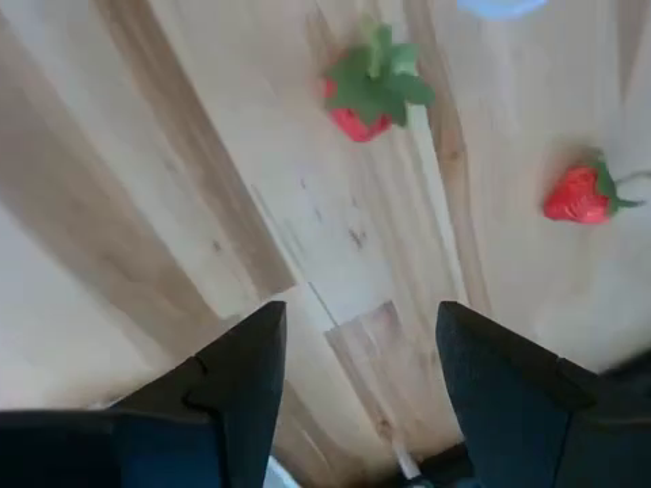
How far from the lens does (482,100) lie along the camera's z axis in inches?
8.05

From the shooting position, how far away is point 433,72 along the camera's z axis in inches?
7.54

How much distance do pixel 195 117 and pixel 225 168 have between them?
0.024 m

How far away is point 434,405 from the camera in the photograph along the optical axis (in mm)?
318

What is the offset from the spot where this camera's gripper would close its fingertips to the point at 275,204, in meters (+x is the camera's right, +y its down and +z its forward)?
(-0.034, -0.038, 0.093)

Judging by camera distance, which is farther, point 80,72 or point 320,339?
point 320,339

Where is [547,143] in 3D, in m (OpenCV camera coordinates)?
(0.115, -0.052, 0.226)

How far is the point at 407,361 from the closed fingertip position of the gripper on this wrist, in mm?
187

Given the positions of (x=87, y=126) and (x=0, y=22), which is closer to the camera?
(x=0, y=22)

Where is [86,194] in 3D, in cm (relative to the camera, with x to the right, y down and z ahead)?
(-9.7, -2.0, 17.8)

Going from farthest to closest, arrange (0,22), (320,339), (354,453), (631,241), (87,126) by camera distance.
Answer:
(354,453) → (631,241) → (320,339) → (87,126) → (0,22)

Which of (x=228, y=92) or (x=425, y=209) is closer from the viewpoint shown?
(x=228, y=92)

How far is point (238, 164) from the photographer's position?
0.189 meters

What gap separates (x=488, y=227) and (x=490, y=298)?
0.181 ft

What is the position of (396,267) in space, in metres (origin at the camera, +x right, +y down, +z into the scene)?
(0.039, 0.013, 0.240)

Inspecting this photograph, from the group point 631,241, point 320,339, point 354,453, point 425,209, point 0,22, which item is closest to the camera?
point 0,22

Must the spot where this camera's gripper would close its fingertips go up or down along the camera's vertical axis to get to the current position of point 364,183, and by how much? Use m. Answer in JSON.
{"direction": "up", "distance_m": 0.049}

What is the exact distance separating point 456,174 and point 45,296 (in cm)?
20.1

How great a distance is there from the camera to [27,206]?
175 millimetres

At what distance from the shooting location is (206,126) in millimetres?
178

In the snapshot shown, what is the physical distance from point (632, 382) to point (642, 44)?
0.279 meters

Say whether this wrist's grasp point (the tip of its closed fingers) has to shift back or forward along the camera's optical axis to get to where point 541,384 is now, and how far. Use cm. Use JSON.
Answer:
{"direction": "back", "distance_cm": 4.4}

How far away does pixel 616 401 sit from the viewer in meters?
0.060

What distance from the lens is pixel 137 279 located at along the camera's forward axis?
20.3cm

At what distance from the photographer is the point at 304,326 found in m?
0.243

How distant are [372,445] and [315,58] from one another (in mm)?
270

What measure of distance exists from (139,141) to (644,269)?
1.082ft
